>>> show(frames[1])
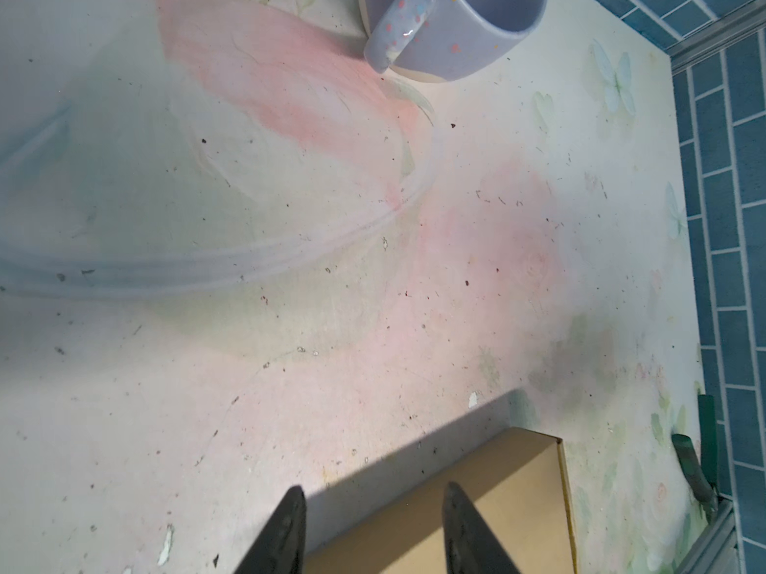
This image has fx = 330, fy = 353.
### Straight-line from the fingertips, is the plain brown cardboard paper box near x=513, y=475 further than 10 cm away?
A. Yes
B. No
A

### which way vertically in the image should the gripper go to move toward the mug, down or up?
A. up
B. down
A

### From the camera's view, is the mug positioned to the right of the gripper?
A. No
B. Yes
B

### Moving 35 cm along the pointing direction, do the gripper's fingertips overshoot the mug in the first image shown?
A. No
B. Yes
B

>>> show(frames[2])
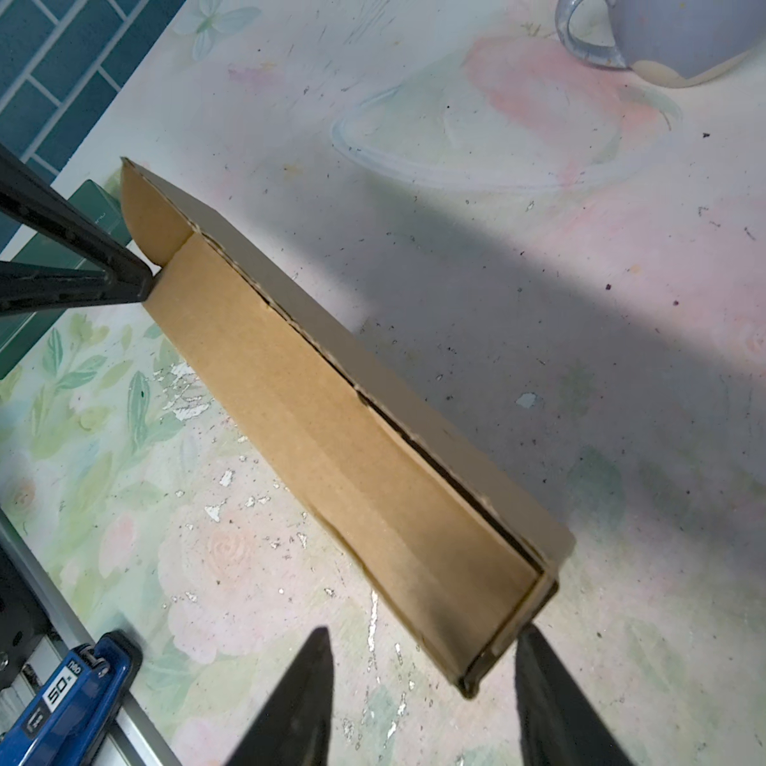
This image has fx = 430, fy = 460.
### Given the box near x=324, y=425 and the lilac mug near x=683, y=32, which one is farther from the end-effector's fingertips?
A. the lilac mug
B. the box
A

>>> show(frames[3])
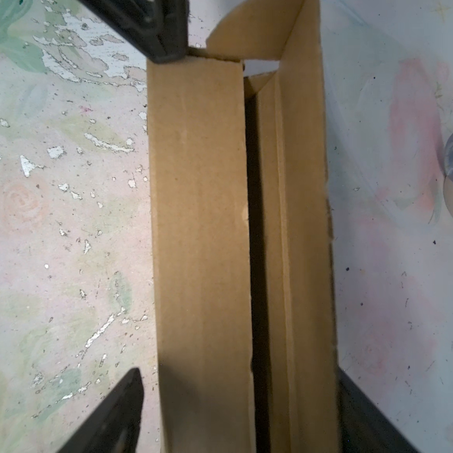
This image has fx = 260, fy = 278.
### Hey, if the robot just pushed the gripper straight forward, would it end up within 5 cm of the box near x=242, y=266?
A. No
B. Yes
B

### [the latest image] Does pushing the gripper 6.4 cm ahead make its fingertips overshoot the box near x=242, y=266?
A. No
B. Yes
B

